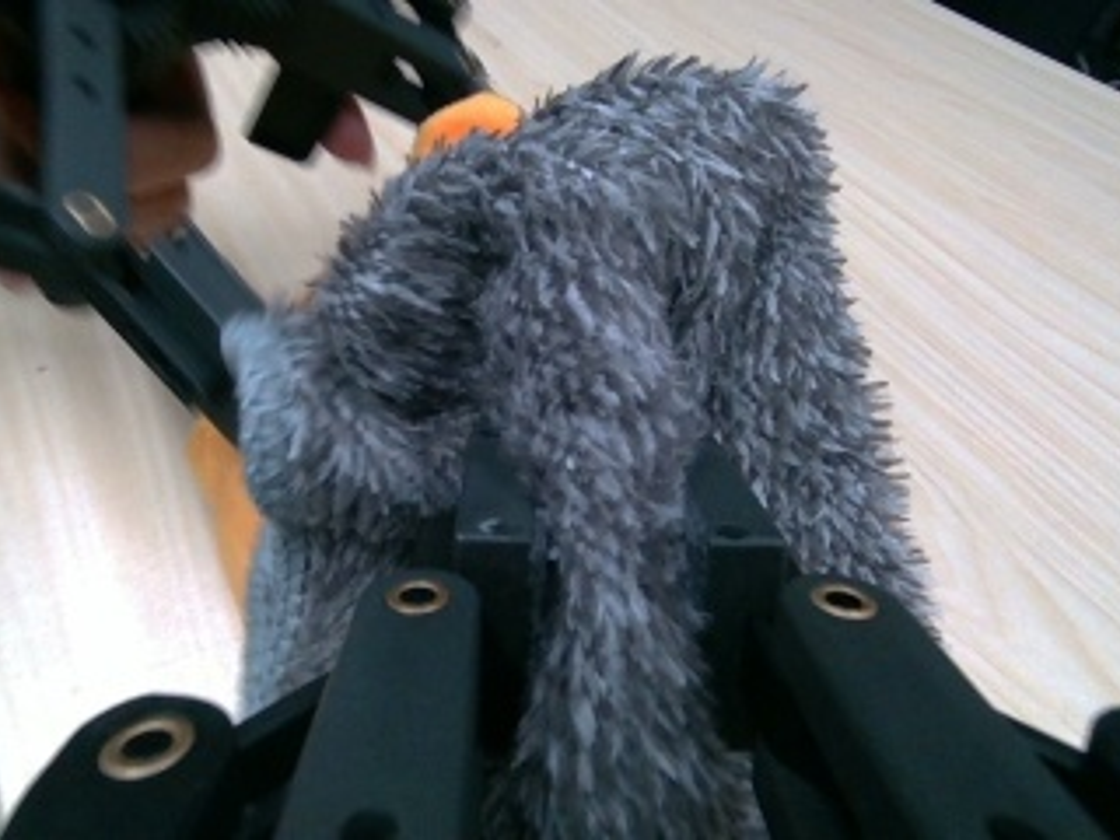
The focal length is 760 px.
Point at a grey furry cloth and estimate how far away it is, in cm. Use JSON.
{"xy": [579, 292], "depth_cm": 8.3}
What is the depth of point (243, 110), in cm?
34.8
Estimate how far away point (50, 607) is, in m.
0.188
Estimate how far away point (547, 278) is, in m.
0.084
